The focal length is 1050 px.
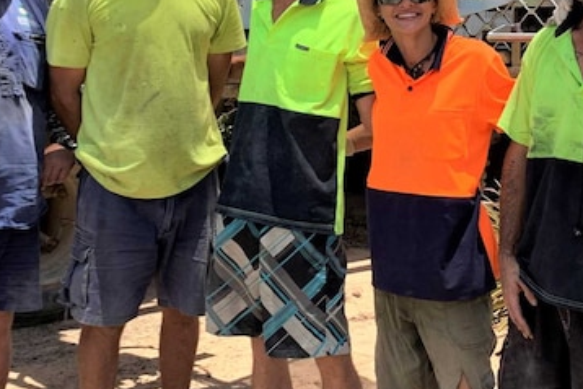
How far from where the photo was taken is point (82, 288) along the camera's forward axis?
3737 millimetres

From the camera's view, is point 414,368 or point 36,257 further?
point 36,257

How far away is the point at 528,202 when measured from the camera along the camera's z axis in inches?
114

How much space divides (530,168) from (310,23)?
36.9 inches

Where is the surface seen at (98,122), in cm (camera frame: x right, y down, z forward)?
(-66, -25, 371)

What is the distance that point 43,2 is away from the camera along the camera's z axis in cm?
399

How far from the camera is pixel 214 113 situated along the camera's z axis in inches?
156

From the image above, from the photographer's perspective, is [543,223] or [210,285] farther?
[210,285]

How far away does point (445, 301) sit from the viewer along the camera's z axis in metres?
3.05

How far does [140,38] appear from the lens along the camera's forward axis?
3.65 metres

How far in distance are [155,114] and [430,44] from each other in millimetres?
1063

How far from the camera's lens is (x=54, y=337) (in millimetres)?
5734

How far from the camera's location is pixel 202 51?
3.81 metres

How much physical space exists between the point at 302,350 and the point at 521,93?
3.60 feet

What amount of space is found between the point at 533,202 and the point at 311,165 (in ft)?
2.64

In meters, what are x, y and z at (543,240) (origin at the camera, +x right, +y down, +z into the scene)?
(0.67, 0.12, 2.79)

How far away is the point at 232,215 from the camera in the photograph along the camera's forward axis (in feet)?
11.5

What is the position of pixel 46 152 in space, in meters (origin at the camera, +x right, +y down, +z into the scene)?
(-0.88, -0.16, 3.94)

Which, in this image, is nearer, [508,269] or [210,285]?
[508,269]

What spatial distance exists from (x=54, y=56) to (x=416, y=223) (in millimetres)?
1450

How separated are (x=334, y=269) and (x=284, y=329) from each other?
24 cm
